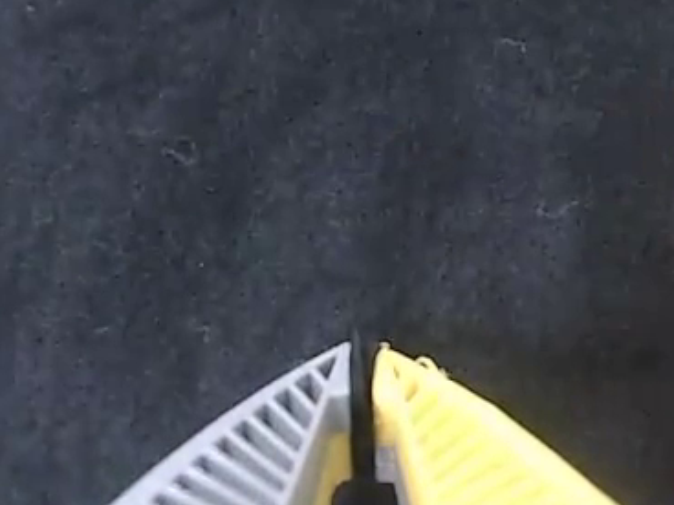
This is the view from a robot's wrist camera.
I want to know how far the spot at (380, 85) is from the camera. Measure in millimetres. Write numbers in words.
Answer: One hundred forty-one millimetres
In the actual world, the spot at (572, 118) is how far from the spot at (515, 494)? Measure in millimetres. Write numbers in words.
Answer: Sixty-nine millimetres
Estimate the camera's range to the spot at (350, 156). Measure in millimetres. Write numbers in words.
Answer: One hundred forty-one millimetres
